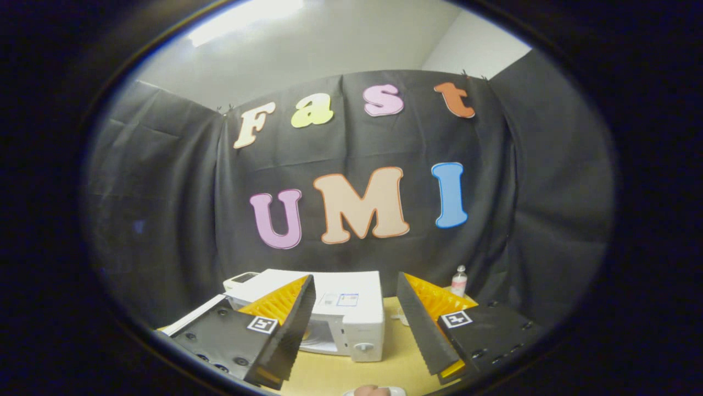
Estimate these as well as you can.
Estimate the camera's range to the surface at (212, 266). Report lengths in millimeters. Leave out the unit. 753
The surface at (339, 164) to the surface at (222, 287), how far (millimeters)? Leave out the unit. 1107
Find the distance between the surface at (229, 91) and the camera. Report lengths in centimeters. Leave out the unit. 116.7
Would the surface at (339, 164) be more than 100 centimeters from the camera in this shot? No.
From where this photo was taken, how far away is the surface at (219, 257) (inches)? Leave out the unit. 30.6
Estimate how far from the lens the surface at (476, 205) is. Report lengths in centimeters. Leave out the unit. 65.2
